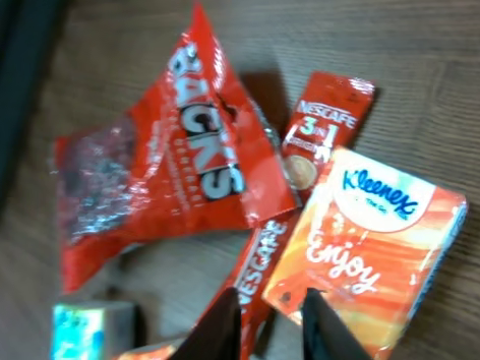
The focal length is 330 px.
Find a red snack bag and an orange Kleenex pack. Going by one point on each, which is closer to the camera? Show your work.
Red snack bag: pixel (154, 173), depth ≈ 16.4 cm
Orange Kleenex pack: pixel (376, 244), depth ≈ 12.4 cm
Depths: 12.4 < 16.4
Answer: orange Kleenex pack
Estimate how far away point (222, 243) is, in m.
0.186
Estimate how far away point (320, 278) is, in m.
0.131
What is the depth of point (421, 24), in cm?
15.3
